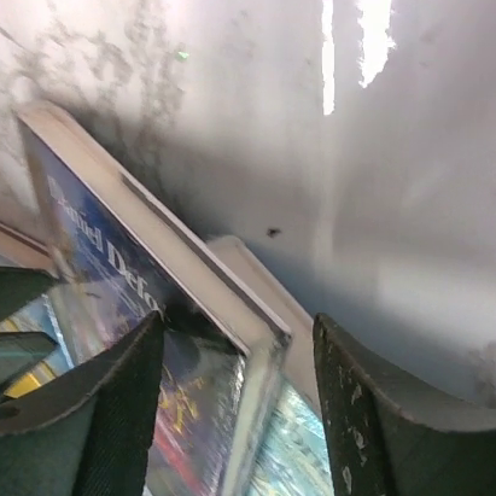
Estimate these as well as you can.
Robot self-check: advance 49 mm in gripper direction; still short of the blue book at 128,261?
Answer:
no
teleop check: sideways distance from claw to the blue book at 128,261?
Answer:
36 mm to the left.
